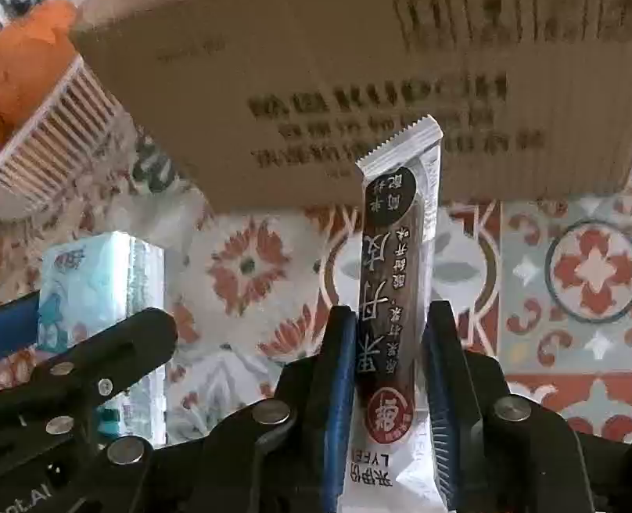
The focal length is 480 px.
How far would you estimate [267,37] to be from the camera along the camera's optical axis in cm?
15.3

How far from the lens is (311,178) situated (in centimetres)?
23.6

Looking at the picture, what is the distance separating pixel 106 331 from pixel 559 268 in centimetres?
19.2

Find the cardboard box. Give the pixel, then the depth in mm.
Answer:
(418, 62), 152 mm

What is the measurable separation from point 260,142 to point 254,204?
6.3 centimetres

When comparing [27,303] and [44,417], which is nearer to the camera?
[44,417]

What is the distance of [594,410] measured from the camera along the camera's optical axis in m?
0.177

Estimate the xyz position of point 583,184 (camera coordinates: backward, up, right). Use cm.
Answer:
(-20.3, 3.2, 12.7)

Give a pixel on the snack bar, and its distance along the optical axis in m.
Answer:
(393, 281), 0.119 m

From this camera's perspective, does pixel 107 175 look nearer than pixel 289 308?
No

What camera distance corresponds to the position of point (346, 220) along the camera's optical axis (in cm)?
26.1

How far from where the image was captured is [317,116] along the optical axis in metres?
0.189

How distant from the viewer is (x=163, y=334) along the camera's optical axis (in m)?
0.150

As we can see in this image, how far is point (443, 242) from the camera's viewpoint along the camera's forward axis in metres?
0.236

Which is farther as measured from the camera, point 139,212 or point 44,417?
point 139,212

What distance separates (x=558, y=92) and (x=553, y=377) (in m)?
0.122

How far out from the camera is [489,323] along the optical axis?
8.33 inches

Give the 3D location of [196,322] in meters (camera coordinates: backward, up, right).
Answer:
(-0.272, -0.039, -0.069)
